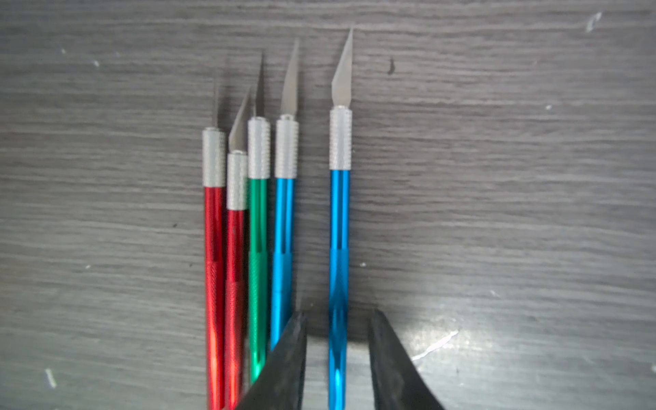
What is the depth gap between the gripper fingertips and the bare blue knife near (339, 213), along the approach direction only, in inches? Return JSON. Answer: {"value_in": 0.3}
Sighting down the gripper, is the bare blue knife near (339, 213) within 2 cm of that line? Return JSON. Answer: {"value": false}
